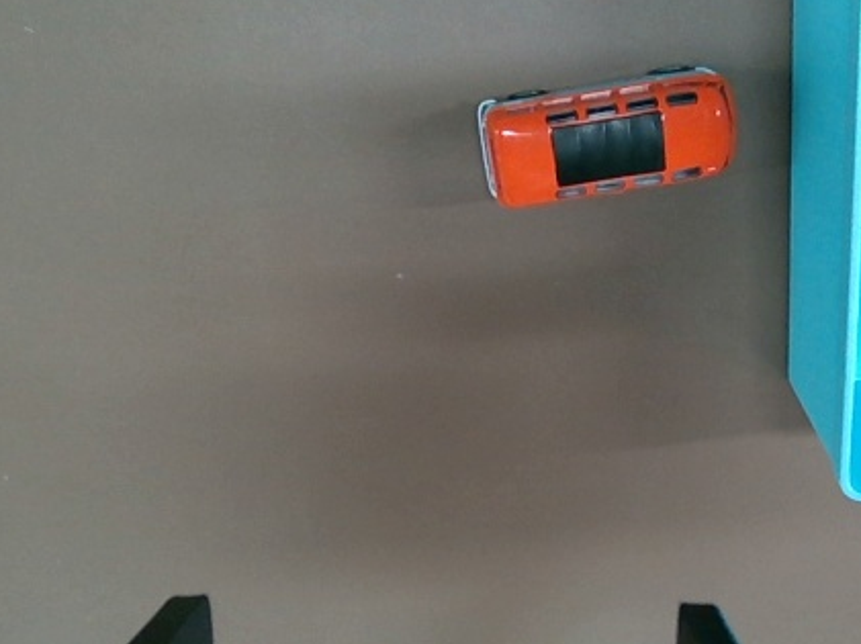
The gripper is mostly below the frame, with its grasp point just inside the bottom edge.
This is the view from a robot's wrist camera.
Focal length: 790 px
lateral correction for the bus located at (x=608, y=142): right
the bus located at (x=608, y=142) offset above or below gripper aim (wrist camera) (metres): up by 0.123
